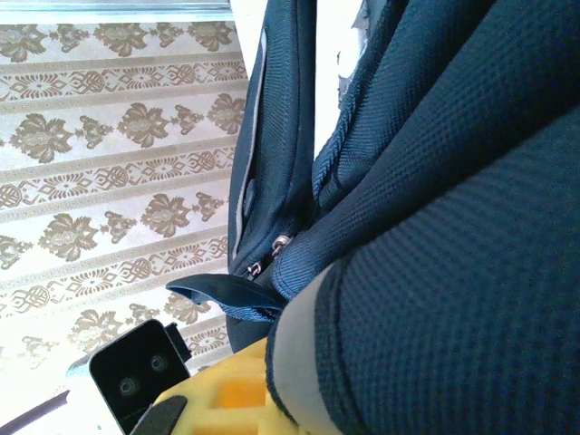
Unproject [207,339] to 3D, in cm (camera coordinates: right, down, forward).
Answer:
(-13.6, 19.7, 56.8)

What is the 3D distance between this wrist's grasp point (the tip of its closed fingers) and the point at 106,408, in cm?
12.0

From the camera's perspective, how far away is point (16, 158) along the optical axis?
47.2cm

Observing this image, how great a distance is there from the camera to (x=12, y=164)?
470 mm

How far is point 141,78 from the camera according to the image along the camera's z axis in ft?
1.76

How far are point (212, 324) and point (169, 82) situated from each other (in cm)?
39.1

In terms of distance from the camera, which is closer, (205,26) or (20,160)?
(20,160)

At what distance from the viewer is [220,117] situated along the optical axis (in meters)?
0.58

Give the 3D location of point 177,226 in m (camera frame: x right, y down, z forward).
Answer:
(-0.181, 0.014, 0.553)

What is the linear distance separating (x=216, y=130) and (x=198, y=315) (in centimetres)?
30.2

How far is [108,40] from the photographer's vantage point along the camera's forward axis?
519mm

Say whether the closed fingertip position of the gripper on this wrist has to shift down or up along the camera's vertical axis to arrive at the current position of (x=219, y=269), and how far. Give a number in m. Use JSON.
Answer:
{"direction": "down", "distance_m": 0.050}

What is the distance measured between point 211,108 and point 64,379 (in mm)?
454

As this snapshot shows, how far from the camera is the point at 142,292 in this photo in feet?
1.74

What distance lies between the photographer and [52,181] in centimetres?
48.7

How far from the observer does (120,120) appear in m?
0.52

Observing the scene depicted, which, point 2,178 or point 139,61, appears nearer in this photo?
point 2,178

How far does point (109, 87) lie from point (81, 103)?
4.6 centimetres

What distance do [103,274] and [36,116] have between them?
236mm

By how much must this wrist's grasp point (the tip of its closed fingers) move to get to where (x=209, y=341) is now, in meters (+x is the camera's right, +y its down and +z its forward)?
(-0.135, 0.165, 0.476)

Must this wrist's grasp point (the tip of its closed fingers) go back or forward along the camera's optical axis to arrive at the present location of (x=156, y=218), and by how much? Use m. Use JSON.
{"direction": "forward", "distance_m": 0.447}

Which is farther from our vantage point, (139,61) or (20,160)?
(139,61)

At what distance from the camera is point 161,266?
542mm

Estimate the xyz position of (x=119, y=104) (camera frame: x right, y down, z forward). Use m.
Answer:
(-0.259, -0.168, 0.523)

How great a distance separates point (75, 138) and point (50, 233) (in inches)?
5.45
